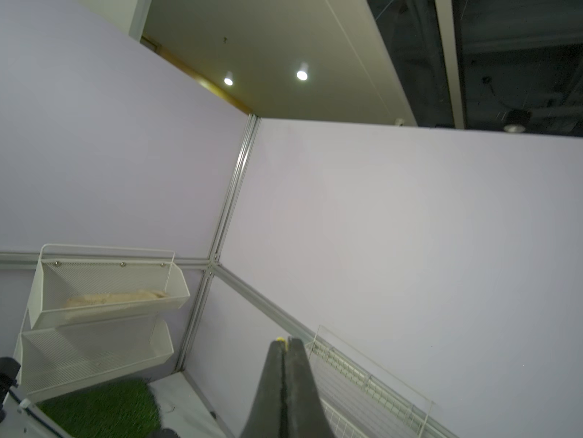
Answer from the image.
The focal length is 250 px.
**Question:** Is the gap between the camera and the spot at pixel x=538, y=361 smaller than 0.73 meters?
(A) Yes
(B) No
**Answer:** A

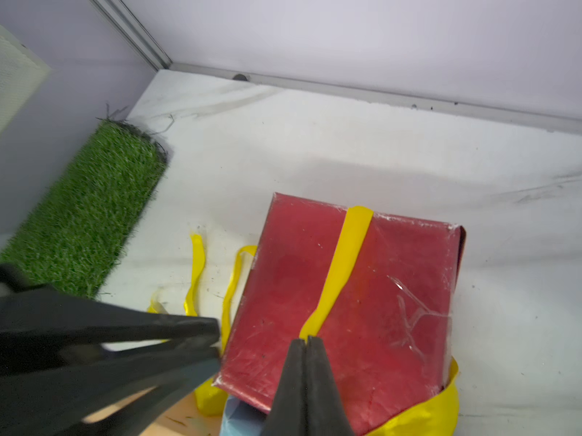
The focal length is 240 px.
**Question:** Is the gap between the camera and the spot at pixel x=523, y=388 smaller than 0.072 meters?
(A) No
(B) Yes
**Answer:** A

